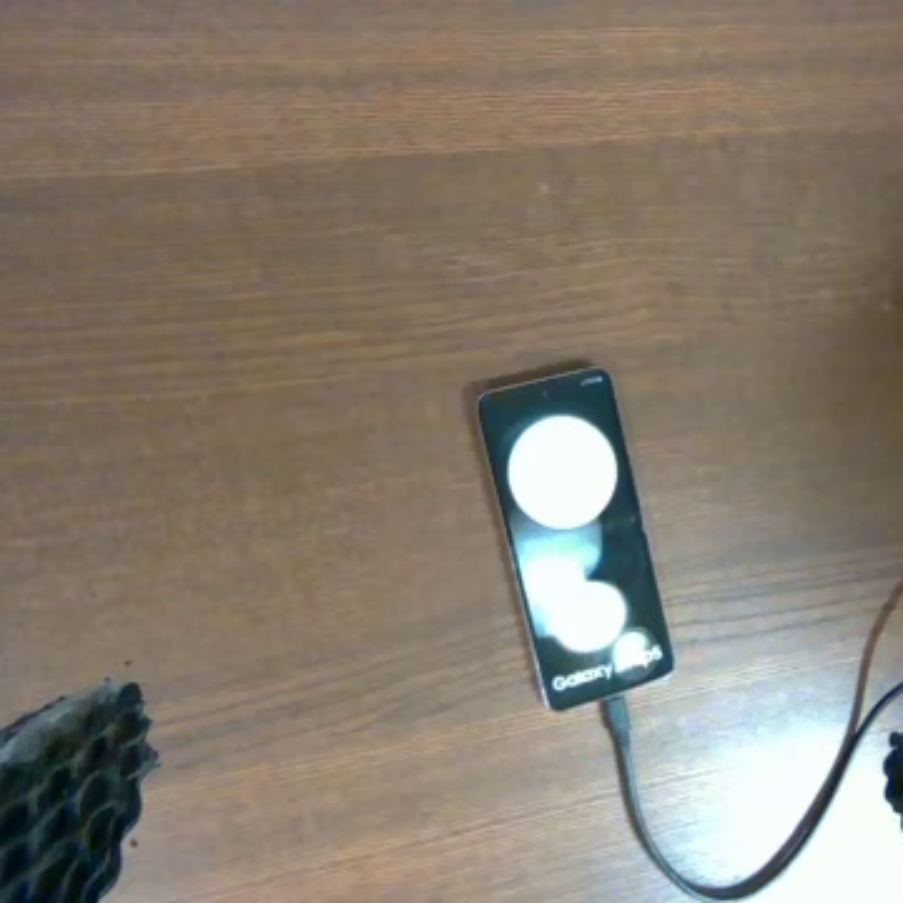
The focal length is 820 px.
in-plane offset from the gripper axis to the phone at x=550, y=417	Right by 0.6 cm; down by 9.1 cm.
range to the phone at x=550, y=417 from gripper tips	31.7 cm.
